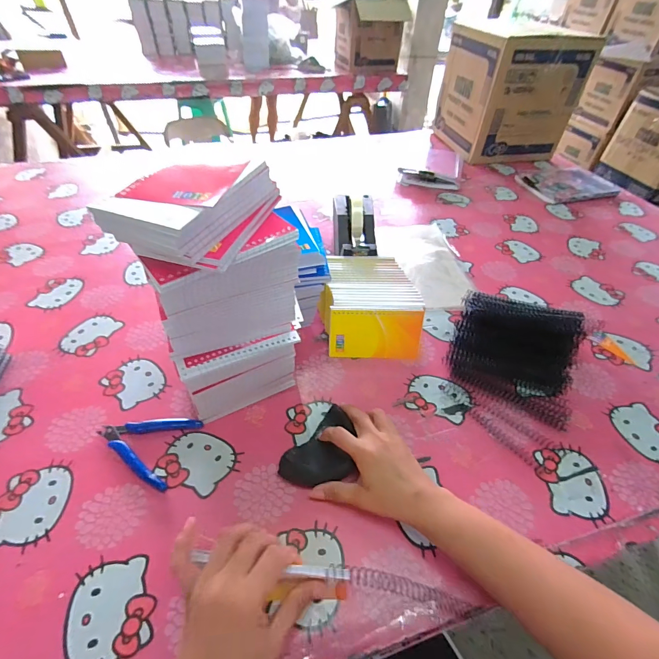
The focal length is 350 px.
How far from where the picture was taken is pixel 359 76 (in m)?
1.78

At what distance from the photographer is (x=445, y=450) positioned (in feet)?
1.41

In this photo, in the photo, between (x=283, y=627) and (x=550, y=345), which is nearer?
(x=283, y=627)

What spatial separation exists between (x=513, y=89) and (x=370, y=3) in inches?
48.04

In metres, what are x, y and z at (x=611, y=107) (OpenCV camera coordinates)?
(1.389, -1.095, 1.711)

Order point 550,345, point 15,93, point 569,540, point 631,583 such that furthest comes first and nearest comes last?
point 15,93 → point 631,583 → point 550,345 → point 569,540

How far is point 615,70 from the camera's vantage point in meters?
1.62

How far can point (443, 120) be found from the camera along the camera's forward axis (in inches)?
44.52

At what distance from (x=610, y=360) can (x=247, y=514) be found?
22.19 inches

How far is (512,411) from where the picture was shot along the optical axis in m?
0.46

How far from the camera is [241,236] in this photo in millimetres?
304

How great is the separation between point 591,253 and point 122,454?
2.985 ft

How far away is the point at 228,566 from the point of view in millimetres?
264

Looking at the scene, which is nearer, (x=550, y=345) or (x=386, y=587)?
(x=386, y=587)

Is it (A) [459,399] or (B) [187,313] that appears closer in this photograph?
(B) [187,313]

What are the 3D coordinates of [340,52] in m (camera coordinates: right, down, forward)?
(0.057, -1.466, 1.840)

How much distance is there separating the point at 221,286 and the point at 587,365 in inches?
20.97

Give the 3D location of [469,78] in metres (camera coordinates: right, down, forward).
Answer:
(0.394, -0.707, 0.978)

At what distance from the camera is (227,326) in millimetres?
365

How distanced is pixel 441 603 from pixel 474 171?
41.12 inches

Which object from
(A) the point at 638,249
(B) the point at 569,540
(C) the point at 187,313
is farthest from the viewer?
(A) the point at 638,249

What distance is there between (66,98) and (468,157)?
1857 mm

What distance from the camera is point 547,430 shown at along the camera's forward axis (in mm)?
446
